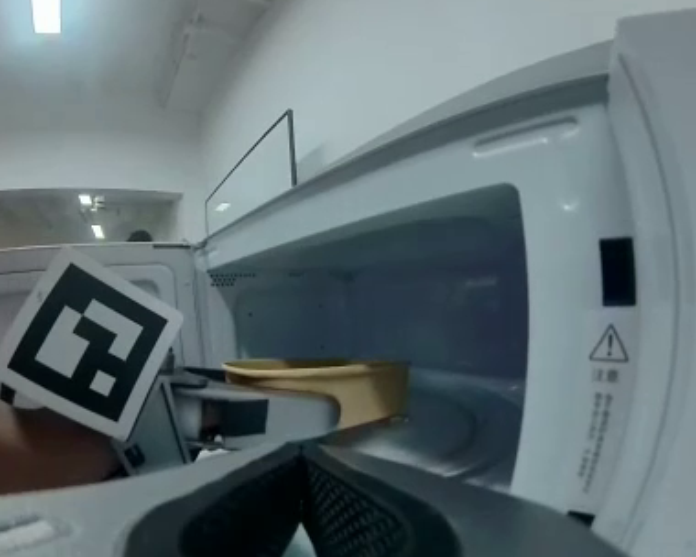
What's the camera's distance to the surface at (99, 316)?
Estimated at 93 mm.
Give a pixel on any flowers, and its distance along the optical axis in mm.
This photo doesn't show any flowers.
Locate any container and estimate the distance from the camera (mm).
(319, 383), 171 mm
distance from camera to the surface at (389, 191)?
The surface at (389, 191) sits about 132 mm away.
